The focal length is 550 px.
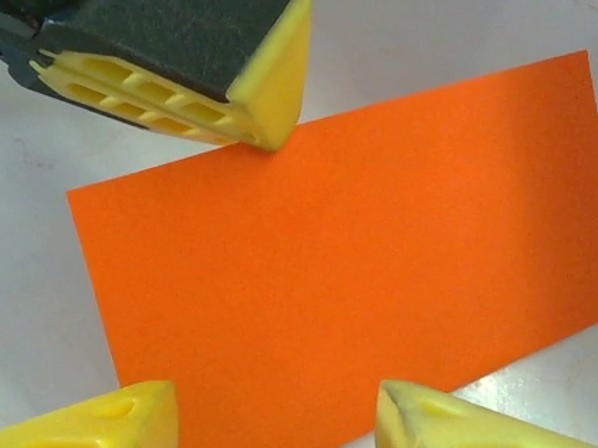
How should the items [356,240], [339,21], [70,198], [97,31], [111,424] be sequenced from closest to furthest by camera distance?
[111,424] → [97,31] → [70,198] → [356,240] → [339,21]

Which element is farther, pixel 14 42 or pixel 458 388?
pixel 458 388

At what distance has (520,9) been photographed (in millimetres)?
313

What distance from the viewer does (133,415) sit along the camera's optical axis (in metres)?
0.077

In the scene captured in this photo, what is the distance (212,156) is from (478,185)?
0.092 m

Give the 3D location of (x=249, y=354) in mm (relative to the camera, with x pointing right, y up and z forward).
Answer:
(-13, -34, 145)

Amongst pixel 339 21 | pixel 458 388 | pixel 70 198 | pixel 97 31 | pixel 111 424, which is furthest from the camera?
pixel 339 21

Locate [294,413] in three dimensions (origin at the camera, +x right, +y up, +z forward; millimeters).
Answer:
(-1, -53, 155)

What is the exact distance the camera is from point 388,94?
0.264 m

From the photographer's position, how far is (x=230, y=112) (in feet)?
0.398

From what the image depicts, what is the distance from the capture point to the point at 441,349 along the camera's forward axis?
18.0 cm

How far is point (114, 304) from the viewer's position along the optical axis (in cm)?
12.6

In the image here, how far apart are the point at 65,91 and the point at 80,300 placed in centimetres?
9.0

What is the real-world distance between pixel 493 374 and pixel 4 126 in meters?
0.217

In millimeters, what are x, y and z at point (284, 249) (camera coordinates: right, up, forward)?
(-4, -7, 147)

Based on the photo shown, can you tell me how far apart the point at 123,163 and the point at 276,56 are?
0.406ft

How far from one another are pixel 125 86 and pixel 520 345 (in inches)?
6.18

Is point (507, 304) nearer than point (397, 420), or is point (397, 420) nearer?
point (397, 420)

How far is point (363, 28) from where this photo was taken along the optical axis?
0.286 meters

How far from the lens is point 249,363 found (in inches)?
5.71

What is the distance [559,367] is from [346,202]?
4.42 inches

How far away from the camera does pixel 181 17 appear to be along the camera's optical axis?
0.105 m

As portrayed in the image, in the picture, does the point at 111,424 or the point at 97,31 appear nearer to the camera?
the point at 111,424
